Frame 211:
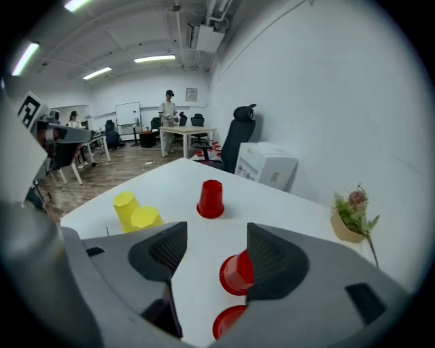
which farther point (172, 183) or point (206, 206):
point (172, 183)
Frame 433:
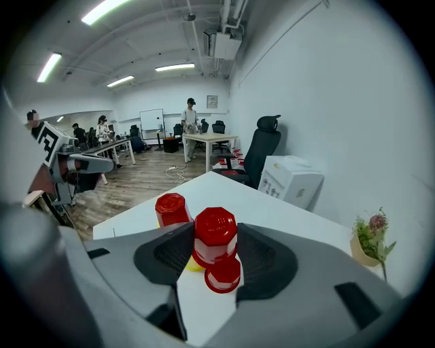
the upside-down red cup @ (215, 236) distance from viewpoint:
3.6 inches
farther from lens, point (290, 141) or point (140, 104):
point (140, 104)
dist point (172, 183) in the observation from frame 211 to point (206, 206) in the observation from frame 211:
7.4 inches
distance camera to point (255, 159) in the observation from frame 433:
40.6 inches
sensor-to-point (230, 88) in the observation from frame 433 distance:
130.5 inches
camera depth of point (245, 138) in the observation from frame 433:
82.1 inches
